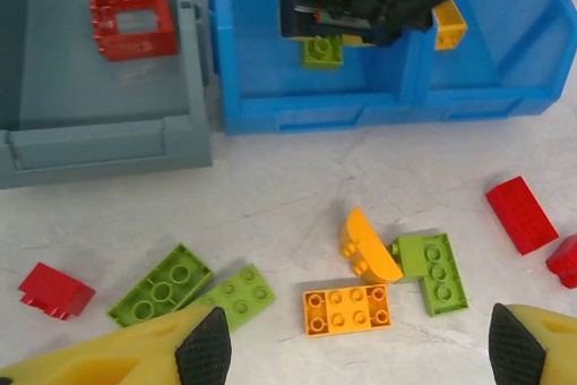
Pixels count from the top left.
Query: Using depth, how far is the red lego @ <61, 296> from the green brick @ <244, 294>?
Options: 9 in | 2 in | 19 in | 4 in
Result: 4 in
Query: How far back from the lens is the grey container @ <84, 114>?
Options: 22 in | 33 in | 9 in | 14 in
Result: 14 in
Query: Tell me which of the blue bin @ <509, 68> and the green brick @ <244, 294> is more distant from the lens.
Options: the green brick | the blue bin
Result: the blue bin
